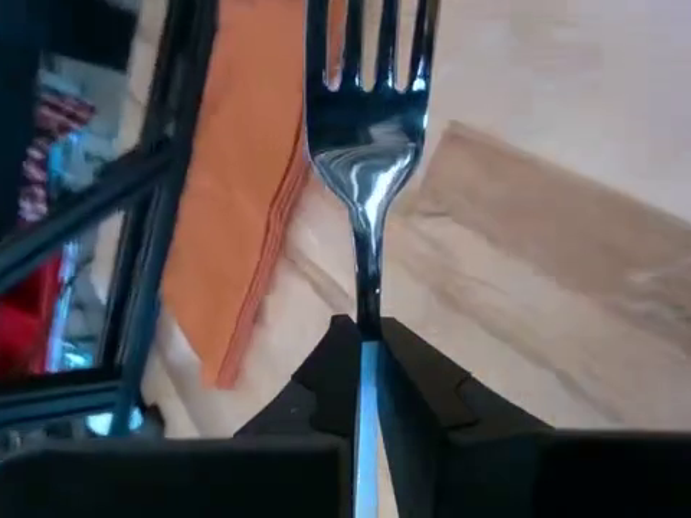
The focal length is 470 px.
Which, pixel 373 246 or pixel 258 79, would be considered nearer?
pixel 373 246

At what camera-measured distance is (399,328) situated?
0.324 feet

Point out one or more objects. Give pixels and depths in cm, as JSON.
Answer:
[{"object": "silver metal fork", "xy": [366, 144], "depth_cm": 9.8}]

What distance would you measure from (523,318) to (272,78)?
7.17 inches

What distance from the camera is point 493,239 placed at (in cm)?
17.6

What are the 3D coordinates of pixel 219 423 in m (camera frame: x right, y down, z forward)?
(-0.087, 0.114, 0.320)

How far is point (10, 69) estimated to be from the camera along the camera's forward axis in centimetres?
53.0

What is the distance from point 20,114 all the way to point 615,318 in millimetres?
662

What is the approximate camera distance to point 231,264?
29.5 cm

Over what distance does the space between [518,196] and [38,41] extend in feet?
1.937

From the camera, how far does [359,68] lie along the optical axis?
0.323ft

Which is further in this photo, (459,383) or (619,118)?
(619,118)

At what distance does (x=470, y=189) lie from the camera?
184 mm

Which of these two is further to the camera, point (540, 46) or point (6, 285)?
point (6, 285)

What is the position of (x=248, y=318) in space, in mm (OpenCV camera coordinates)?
(-60, 37, 289)

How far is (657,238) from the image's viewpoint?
13.9cm

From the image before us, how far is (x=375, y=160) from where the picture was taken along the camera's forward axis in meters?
0.098

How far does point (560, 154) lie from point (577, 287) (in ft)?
0.145
